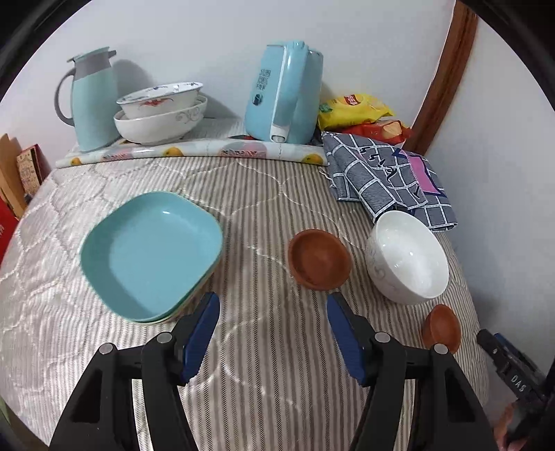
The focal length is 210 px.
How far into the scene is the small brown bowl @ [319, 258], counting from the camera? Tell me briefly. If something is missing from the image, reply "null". About 24 cm from the camera.
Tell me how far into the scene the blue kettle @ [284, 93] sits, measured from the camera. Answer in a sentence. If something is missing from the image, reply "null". The blue kettle @ [284, 93] sits about 25 cm away.
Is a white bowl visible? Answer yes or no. yes
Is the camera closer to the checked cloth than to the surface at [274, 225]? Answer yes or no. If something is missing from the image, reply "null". no
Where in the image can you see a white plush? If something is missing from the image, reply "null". null
